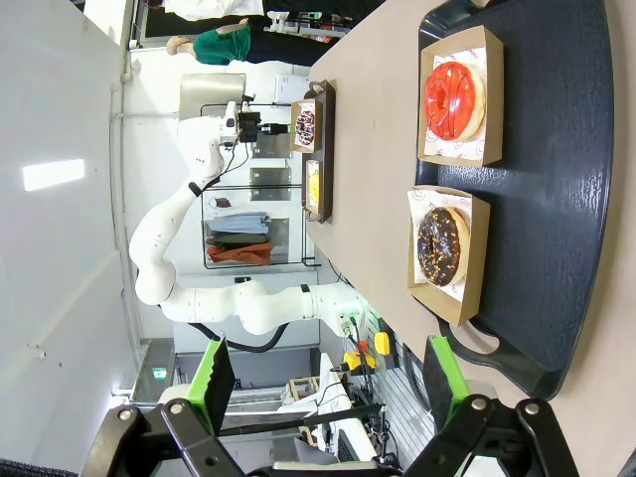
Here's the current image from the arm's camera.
Which sits in front relative to the camera, the spot at pixel (355, 104) or the spot at pixel (288, 204)?

The spot at pixel (355, 104)

What's the range from the camera to the spot at pixel (500, 78)? [millimetres]

300 millimetres

In this picture, how far from the camera is the spot at pixel (625, 167)? [millimetres]

192 millimetres

